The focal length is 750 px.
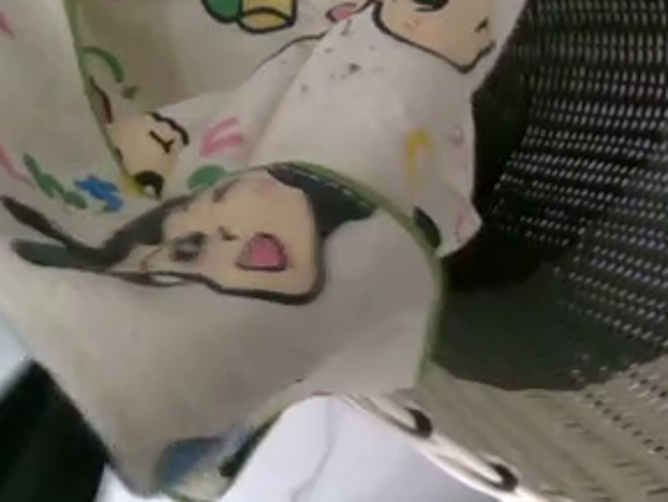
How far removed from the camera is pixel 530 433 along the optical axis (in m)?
0.343

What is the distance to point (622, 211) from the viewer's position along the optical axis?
1.964ft

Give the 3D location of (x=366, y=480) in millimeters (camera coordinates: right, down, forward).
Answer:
(35, 254, 812)

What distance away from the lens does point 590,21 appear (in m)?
0.641

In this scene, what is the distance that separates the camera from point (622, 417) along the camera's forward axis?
1.298ft

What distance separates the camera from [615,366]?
457 mm

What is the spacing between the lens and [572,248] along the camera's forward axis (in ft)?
1.985

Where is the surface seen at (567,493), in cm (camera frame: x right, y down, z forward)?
(9.1, 9.5, 28.2)

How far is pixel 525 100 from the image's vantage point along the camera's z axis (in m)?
0.683

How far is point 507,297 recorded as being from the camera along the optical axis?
0.571 m

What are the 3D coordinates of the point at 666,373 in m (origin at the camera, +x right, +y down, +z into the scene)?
(0.198, 0.073, 0.435)

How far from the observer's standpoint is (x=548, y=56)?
26.41 inches
